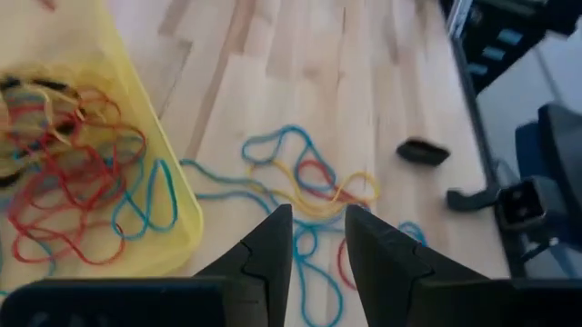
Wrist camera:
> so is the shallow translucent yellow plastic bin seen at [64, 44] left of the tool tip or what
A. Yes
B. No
A
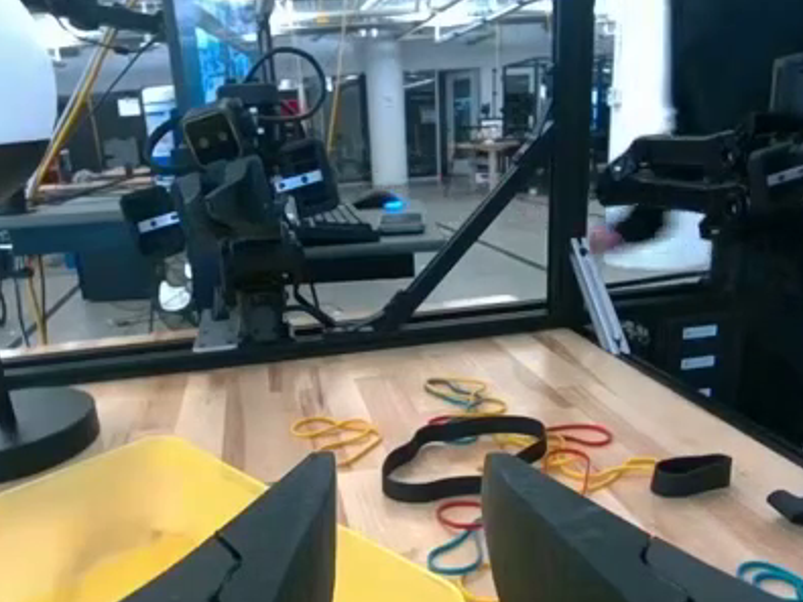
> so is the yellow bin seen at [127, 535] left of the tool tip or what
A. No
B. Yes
B
